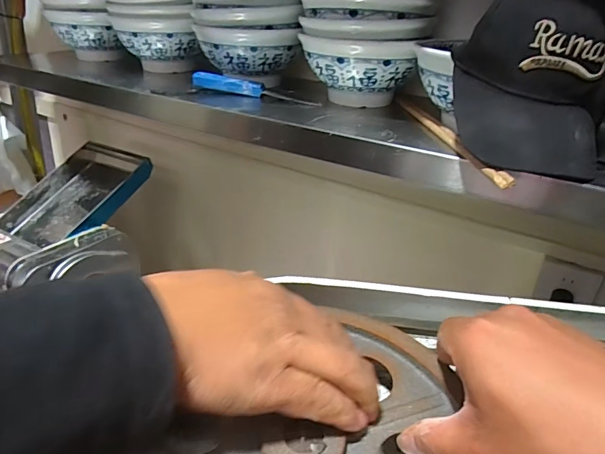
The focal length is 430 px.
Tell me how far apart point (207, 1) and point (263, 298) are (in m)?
0.619

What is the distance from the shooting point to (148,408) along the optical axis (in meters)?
0.190

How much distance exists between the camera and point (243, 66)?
70.7 centimetres

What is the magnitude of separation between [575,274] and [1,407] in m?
0.777

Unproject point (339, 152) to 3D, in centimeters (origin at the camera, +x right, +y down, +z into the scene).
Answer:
(4.7, -9.6, 54.5)

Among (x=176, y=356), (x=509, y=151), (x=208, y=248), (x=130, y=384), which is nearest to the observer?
(x=130, y=384)

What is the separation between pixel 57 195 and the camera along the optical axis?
1.009m

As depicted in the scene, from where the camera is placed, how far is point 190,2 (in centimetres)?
70.9

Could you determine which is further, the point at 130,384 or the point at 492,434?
the point at 492,434

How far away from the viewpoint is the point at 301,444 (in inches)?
9.81

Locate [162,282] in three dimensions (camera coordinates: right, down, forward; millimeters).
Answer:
(-74, 29, 225)

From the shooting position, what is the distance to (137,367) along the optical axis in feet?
0.609

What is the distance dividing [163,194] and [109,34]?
0.438 m

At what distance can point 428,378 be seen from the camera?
30.0 cm

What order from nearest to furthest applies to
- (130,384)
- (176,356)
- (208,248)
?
1. (130,384)
2. (176,356)
3. (208,248)

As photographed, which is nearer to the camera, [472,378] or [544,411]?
[544,411]

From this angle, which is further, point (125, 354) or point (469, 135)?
point (469, 135)

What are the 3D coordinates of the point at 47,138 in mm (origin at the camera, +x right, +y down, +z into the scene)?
(-802, -279, 1336)

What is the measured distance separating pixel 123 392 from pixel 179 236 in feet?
3.536

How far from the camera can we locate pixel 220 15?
694 millimetres

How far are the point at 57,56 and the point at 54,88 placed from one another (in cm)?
36.9

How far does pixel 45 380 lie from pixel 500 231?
0.785m

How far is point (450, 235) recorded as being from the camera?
86.5cm
